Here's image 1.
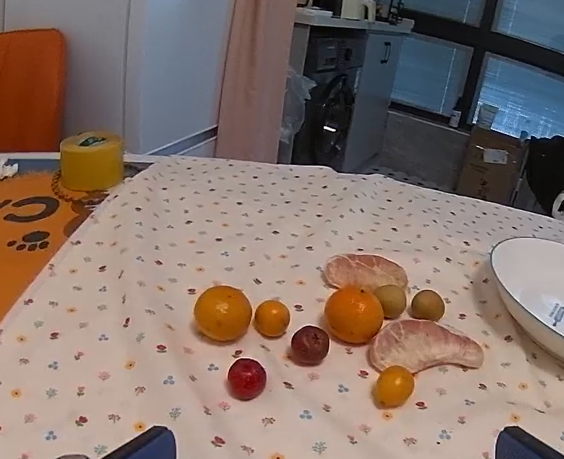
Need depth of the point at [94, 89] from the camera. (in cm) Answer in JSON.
{"value_cm": 104.4}
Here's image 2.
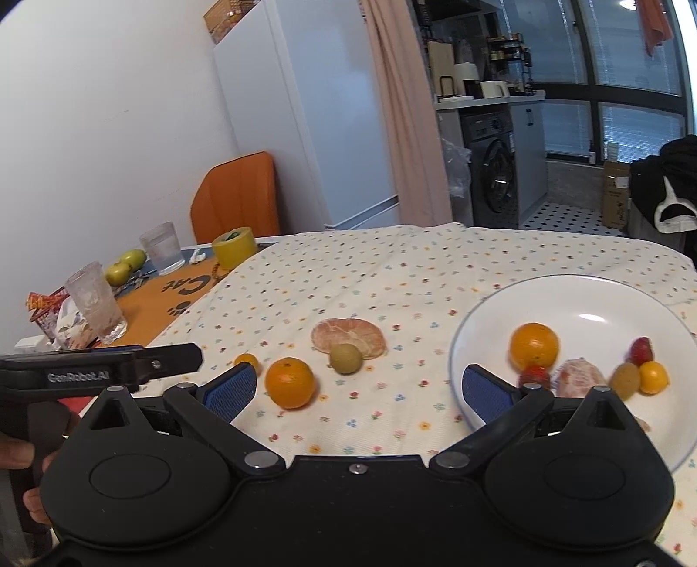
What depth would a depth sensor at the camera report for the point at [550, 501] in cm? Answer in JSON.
{"value_cm": 3.9}
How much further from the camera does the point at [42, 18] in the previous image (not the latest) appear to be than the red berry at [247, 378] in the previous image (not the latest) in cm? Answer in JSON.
{"value_cm": 75.0}
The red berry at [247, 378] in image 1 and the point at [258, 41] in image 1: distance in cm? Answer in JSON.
{"value_cm": 118.3}
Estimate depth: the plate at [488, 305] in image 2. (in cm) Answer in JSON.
{"value_cm": 25.2}
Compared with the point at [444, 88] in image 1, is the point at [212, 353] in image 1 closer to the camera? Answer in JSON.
{"value": true}
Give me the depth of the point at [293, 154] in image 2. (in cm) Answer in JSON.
{"value_cm": 100.3}
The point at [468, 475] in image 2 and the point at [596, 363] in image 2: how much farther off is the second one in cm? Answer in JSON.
{"value_cm": 15.0}
